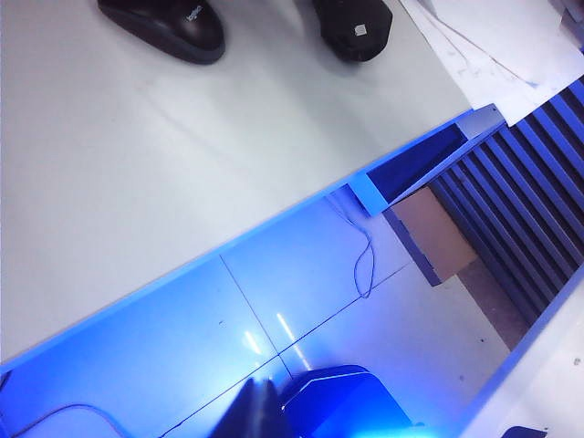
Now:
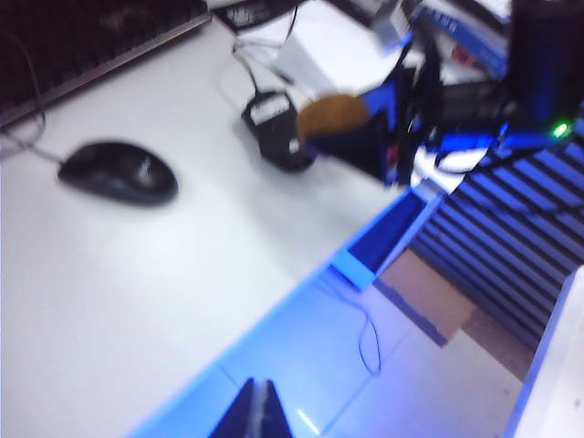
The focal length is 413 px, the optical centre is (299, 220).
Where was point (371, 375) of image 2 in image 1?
[360, 296]
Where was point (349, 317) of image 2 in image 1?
[352, 238]
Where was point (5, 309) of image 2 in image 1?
[28, 133]
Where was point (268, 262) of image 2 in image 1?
[305, 153]
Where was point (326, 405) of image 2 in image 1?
[311, 312]
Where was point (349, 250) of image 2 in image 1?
[368, 173]
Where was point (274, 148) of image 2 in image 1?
[337, 29]
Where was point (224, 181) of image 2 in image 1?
[274, 54]
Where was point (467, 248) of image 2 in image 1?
[487, 199]
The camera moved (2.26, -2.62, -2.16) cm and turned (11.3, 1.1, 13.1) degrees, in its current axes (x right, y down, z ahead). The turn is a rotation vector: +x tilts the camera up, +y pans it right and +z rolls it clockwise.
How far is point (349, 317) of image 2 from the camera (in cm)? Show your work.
Match in image 1: (352, 238)
Lens distortion: small
Without the rotation = (352, 238) rotated by (-11.3, -1.1, -13.1) degrees = (357, 308)
Shift in y = 308 - 317 = -9 px, too small to triangulate
Depth ≈ 123.2 cm
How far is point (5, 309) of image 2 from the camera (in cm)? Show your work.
Match in image 1: (28, 133)
Lens distortion: small
Without the rotation = (28, 133) rotated by (-11.3, -1.1, -13.1) degrees = (15, 279)
Shift in y = 279 - 309 = -30 px
Pixels from centre = 279 - 220 = 59 px
Depth = (focal length · move down - pixels from centre · move ahead) / shift = (413 · (-2.62) - 59 · (-2.16)) / (-30) = (-1082.06 - (-127.44)) / (-30) = -954.62 / (-30) = 31.8 cm
